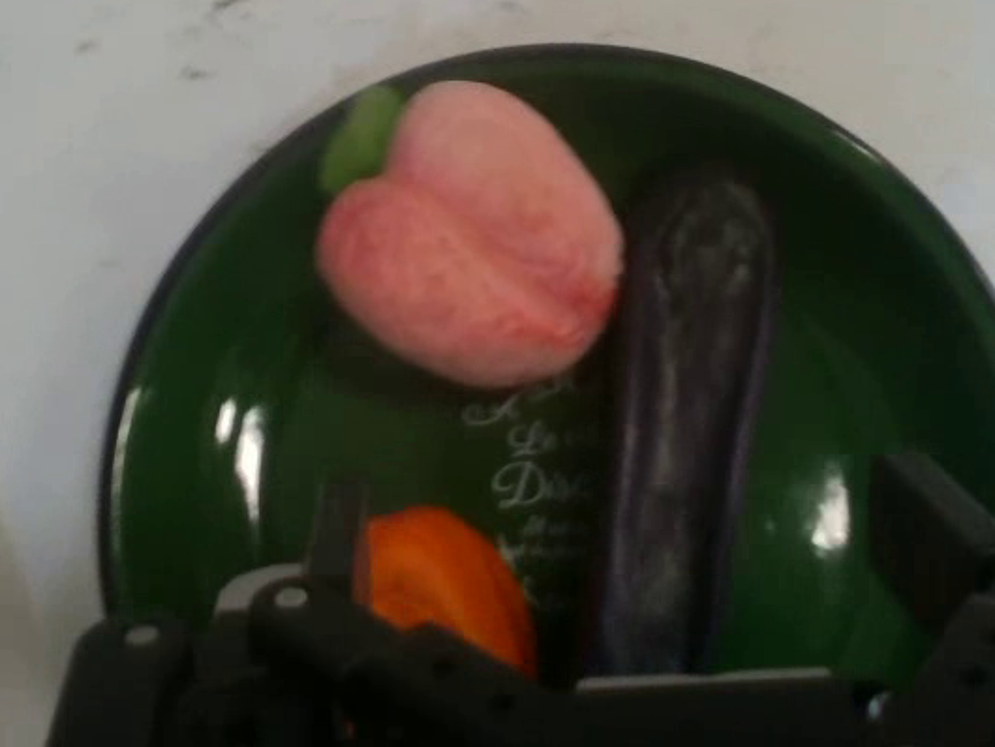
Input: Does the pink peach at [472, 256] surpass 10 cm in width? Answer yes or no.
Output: No
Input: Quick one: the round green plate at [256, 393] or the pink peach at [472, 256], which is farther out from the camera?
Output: The round green plate
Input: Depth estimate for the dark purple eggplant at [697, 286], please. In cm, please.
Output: 26.9 cm
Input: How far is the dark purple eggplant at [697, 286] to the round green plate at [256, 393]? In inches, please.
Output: 4.8 in
